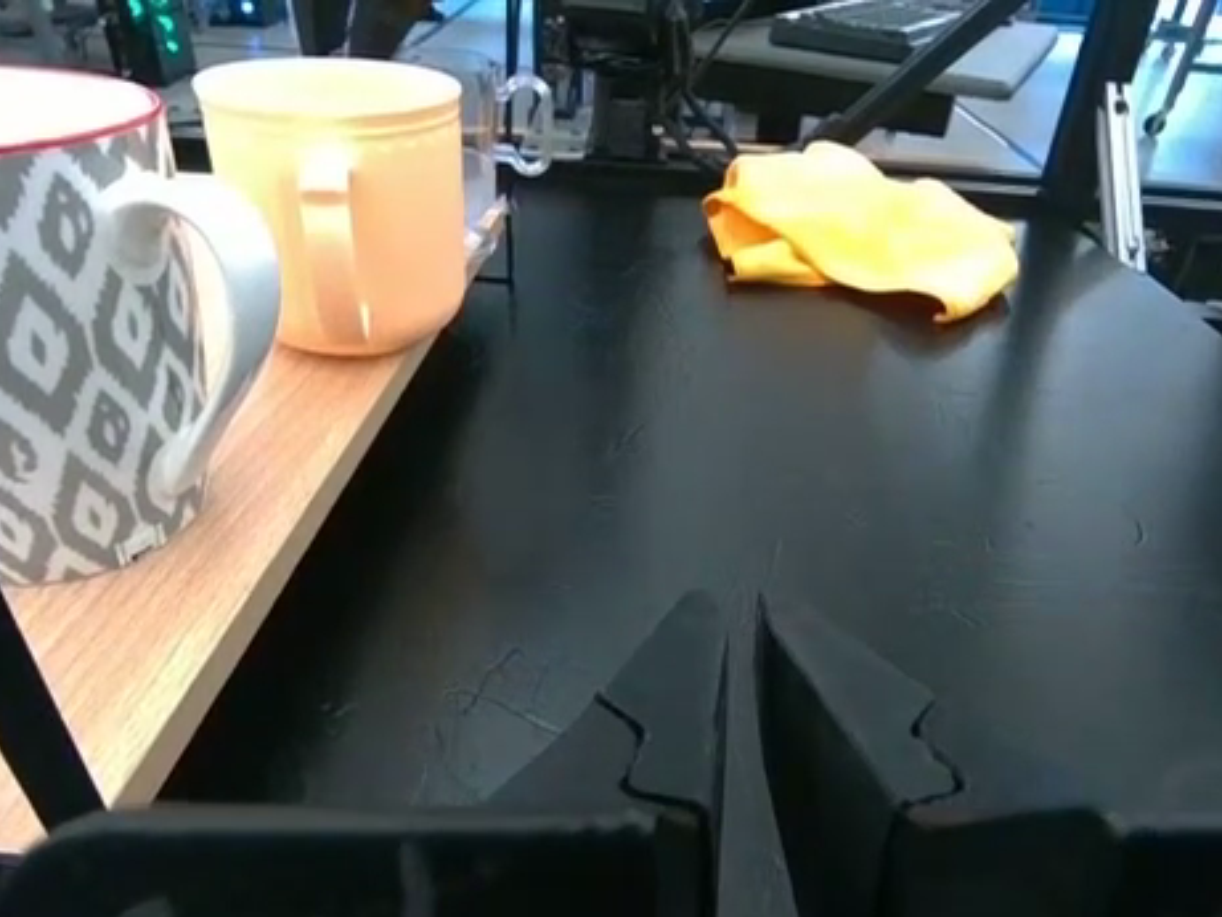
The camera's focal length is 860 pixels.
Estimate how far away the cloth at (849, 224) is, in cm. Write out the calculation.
True span ≈ 20.5 cm
Edge pixels: (707, 196), (1017, 257)
Span in the image = sqrt((1017 - 707)^2 + (257 - 196)^2) = 316 px
Distance from the camera = focal length * true span / span in the image = 860 * 20.5 / 316 = 55.8 cm
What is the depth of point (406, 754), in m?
0.231
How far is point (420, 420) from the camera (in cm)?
37.4
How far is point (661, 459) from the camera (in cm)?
36.3
